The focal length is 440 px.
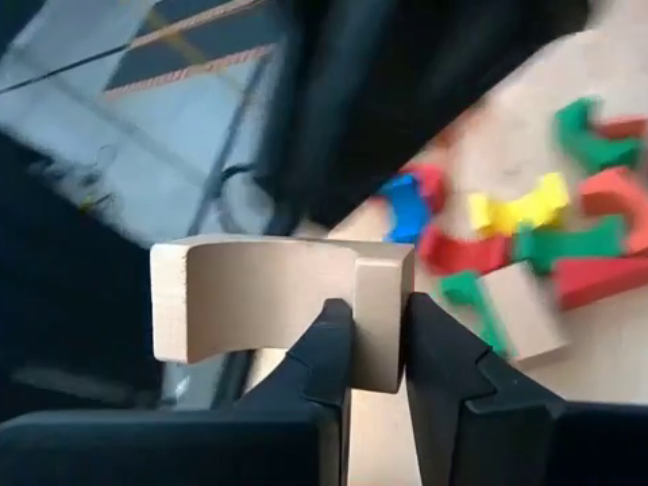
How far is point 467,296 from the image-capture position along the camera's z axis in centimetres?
29.7

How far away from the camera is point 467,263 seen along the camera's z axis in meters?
0.322

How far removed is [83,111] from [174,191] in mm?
1497

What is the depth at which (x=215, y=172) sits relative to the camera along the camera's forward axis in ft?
6.392

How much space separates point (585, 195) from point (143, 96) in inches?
112.93

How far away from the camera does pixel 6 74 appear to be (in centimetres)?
355.9

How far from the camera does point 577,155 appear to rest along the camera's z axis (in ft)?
1.050

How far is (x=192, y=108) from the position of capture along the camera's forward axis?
233.6cm

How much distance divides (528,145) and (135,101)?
2828 mm

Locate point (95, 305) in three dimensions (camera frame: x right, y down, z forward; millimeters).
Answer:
(-697, 191, 1334)

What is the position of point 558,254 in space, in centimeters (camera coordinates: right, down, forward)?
(15.9, 0.8, 29.2)

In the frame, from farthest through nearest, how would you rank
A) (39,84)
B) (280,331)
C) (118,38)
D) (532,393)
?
1. (39,84)
2. (118,38)
3. (280,331)
4. (532,393)

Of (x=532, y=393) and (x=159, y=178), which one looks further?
(x=159, y=178)

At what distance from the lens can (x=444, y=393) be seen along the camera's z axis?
0.067 meters

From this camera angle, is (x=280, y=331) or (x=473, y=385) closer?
(x=473, y=385)

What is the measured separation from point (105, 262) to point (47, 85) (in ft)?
9.619

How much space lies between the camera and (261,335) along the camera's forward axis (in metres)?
0.119

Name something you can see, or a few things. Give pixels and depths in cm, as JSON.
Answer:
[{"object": "plain pale wooden arch block", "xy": [262, 297], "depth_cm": 11.7}]
